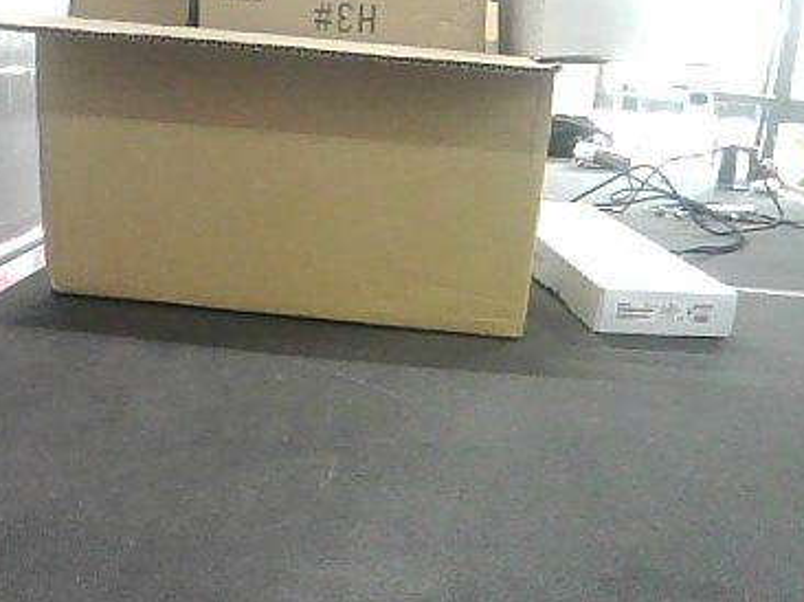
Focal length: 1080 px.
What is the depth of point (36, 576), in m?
0.524
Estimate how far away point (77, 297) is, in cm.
104.8
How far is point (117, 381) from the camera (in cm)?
81.5
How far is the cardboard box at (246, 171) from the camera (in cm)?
97.9
